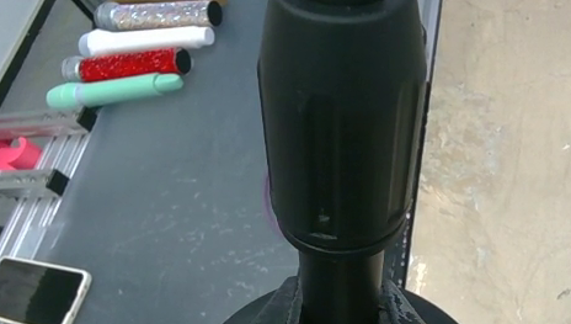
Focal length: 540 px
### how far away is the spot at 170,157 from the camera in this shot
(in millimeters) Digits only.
728

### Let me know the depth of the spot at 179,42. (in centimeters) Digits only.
81.4

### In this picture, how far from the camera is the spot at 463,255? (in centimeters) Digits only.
48.1

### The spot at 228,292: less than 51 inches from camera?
Yes

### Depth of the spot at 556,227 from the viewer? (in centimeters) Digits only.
45.3

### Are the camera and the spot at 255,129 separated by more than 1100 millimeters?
No

